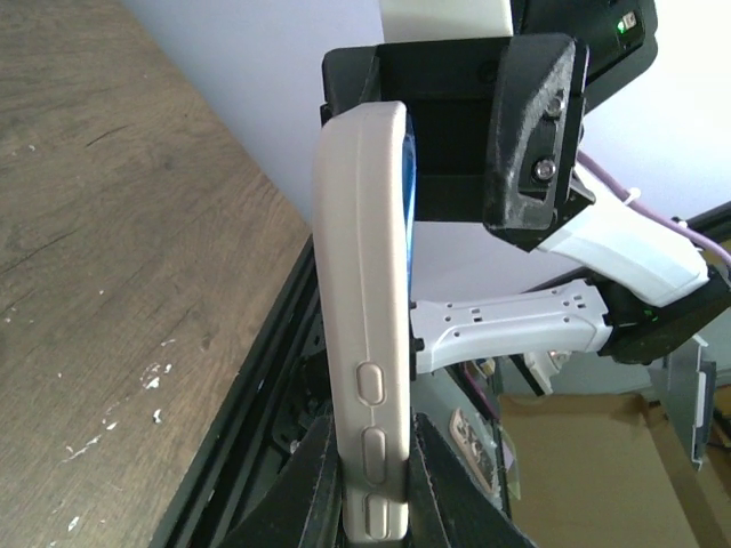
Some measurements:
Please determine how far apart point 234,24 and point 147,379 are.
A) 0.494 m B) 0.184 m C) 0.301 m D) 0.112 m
A
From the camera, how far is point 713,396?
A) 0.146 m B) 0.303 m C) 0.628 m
C
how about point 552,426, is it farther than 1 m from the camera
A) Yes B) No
A
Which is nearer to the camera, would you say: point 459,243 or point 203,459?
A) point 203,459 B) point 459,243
A
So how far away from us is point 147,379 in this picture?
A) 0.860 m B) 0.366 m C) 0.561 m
B
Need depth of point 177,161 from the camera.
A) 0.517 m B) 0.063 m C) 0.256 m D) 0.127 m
A
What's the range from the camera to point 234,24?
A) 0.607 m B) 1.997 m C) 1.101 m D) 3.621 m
A
